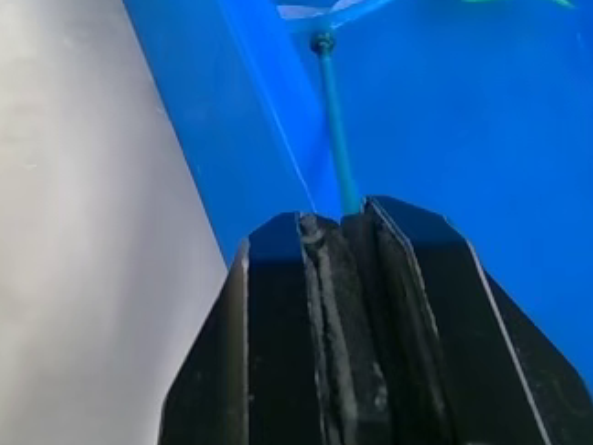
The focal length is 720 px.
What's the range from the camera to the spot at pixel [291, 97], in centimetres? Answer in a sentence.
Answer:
Seen from the camera, the spot at pixel [291, 97] lies at a depth of 12.3 cm.
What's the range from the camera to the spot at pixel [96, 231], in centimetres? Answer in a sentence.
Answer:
Seen from the camera, the spot at pixel [96, 231] lies at a depth of 20.1 cm.
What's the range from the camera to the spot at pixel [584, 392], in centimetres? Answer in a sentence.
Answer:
Seen from the camera, the spot at pixel [584, 392] lies at a depth of 6.3 cm.
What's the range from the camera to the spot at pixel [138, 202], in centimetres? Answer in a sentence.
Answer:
Seen from the camera, the spot at pixel [138, 202] lies at a depth of 20.8 cm.
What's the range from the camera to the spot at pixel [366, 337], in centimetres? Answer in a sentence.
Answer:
Seen from the camera, the spot at pixel [366, 337] lies at a depth of 6.7 cm.
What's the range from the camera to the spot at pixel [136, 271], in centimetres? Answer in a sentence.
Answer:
Seen from the camera, the spot at pixel [136, 271] lies at a depth of 19.9 cm.
